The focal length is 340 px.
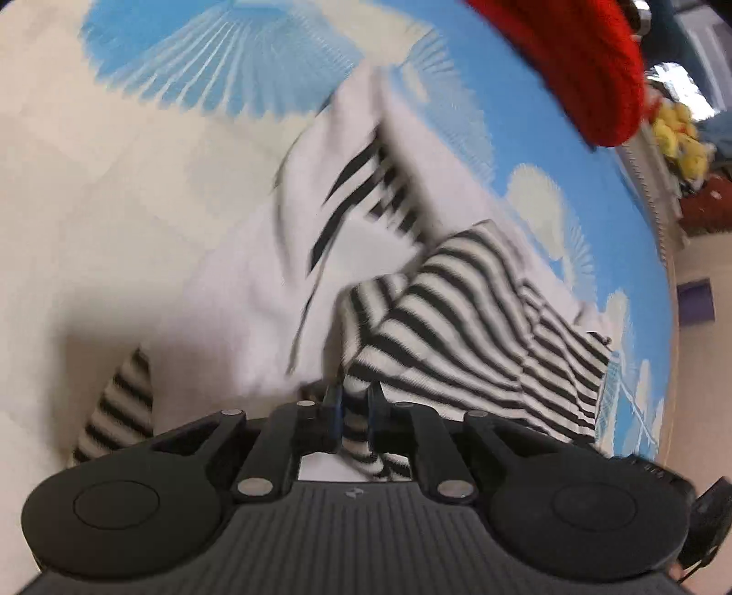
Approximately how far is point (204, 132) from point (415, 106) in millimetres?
187

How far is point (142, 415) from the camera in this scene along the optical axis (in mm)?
138

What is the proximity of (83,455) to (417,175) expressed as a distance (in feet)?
0.870

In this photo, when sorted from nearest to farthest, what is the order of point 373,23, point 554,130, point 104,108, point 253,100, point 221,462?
1. point 221,462
2. point 104,108
3. point 253,100
4. point 373,23
5. point 554,130

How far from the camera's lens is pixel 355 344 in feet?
0.564

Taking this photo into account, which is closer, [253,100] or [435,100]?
[253,100]

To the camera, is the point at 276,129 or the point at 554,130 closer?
the point at 276,129

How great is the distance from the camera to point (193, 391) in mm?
151

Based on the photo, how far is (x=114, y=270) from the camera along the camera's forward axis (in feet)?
0.454

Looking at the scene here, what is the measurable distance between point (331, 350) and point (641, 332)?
0.782 metres

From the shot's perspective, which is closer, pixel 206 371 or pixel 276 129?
pixel 206 371

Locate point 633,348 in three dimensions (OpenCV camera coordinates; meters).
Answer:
(0.576, 0.088, 0.537)

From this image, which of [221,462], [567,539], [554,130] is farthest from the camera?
[554,130]

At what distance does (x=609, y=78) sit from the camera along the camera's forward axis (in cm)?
38.5

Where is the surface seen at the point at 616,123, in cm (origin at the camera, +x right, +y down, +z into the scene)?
(52.0, -37.0, 46.3)

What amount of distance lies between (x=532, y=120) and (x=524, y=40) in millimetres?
214

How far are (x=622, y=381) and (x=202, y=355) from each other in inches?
25.90

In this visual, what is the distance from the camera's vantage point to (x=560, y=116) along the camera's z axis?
0.493 metres

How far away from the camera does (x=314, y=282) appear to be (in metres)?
0.193

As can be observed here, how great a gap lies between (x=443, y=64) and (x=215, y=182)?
0.984 feet

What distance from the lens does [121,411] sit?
0.433 feet

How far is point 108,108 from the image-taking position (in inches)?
5.35

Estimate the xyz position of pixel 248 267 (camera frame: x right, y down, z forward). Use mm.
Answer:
(-59, -21, 176)
